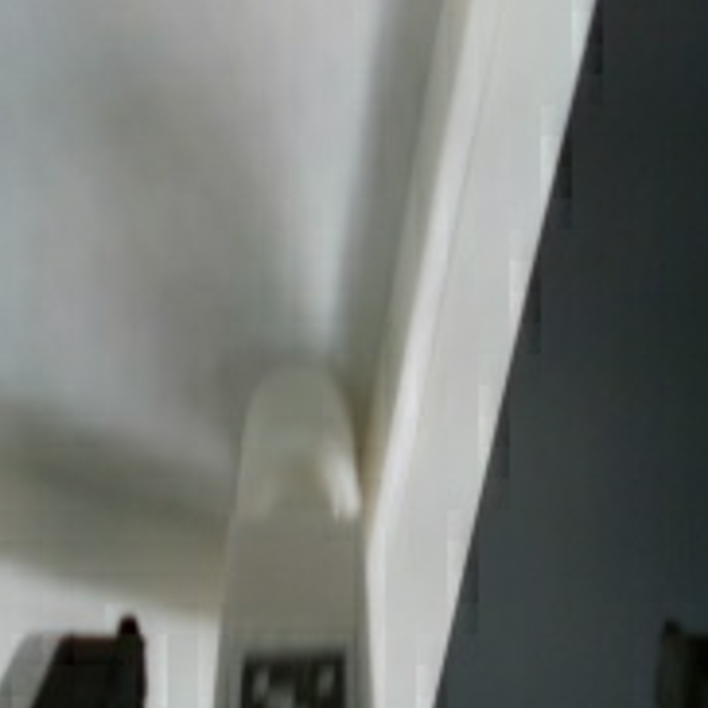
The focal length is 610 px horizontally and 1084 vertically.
Not the pixel distance, the real one: how far is pixel x=406, y=219 from pixel x=254, y=499? about 2.2 inches
how far away is pixel x=254, y=499 from the camera in this shot about 5.9 inches
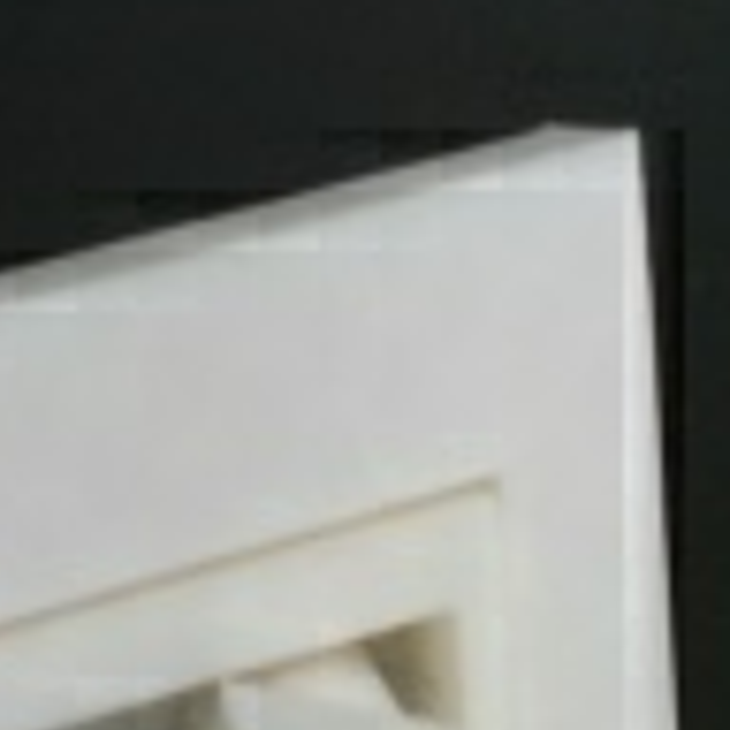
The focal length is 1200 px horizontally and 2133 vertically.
Not the pixel distance, the real one: how far is pixel x=315, y=254 from pixel x=703, y=285? about 2.7 inches
how far away is pixel x=315, y=254 from the camera in this shot about 5.3 inches
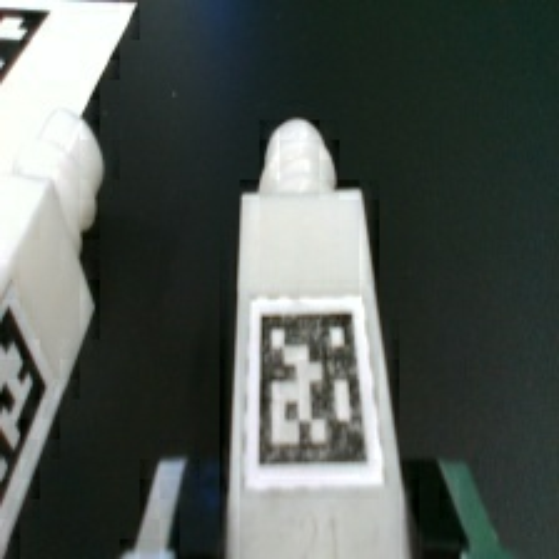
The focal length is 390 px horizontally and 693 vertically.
Not the pixel distance, the real one: how far is pixel x=530, y=158 from pixel x=126, y=385? about 5.9 inches
how far away is pixel x=530, y=158 from the camera in this shot about 5.9 inches
